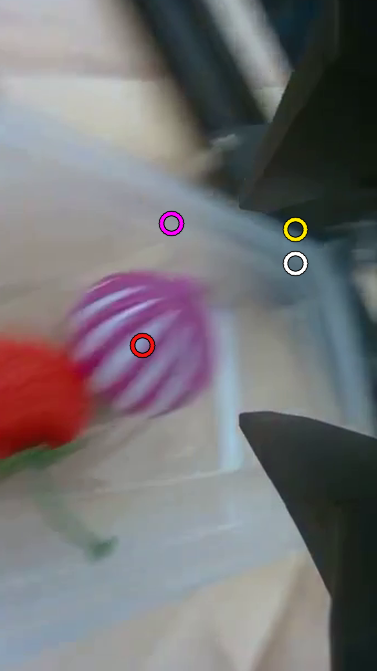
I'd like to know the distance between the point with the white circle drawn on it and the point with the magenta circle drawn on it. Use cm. 8.4 centimetres
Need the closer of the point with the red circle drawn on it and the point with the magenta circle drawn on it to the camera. the point with the red circle drawn on it
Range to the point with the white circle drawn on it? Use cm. 23.1 centimetres
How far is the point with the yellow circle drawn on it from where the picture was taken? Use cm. 20.8 centimetres
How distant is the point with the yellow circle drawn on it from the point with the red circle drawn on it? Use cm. 13.3 centimetres
